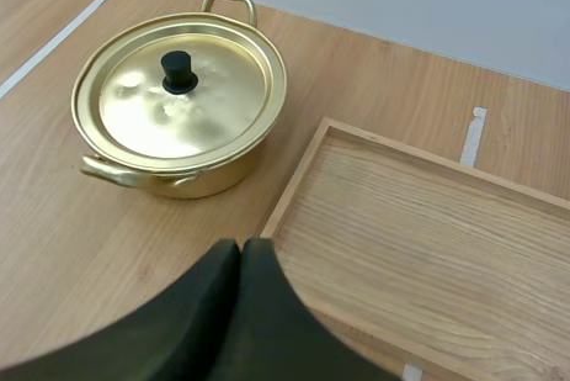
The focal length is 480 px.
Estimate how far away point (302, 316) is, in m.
0.08
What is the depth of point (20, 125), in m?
0.45
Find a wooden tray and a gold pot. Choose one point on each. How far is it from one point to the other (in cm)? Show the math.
Wooden tray: at (497, 285), depth: about 34.7 cm
Gold pot: at (177, 101), depth: about 36.5 cm
Offset across the image: about 27.4 cm
Depth offset = 36.5 - 34.7 = 1.8 cm
Straight-line distance = sqrt(offset across the image^2 + depth offset^2) = sqrt(27.4^2 + 1.8^2) = 27.5 cm
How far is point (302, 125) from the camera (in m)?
0.45
